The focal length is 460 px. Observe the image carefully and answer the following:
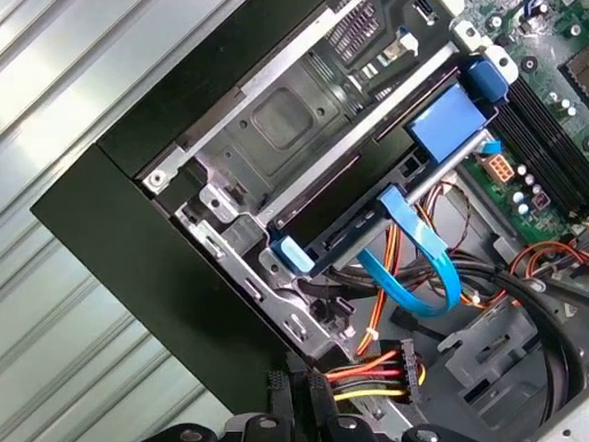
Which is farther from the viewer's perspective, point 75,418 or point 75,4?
point 75,418

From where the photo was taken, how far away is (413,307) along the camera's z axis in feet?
0.748

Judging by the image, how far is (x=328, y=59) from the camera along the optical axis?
32.5 cm

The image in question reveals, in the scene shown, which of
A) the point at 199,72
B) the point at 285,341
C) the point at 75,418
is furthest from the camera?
the point at 75,418

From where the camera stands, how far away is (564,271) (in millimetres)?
353

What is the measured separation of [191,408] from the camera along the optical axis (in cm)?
35.5

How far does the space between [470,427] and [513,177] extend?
0.577ft

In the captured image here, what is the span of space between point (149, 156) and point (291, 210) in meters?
0.061

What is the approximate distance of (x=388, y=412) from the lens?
7.46 inches

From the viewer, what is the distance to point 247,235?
0.616 ft

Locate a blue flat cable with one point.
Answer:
(450, 279)

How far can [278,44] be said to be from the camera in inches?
6.39

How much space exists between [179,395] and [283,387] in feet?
0.832

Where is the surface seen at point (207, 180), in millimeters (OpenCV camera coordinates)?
(-35, -16, 178)

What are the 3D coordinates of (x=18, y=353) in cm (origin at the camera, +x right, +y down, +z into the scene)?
(-21.3, 10.2, 33.8)

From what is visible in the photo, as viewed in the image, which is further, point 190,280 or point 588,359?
point 588,359

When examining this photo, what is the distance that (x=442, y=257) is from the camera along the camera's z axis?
183 mm

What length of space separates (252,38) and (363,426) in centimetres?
12.9
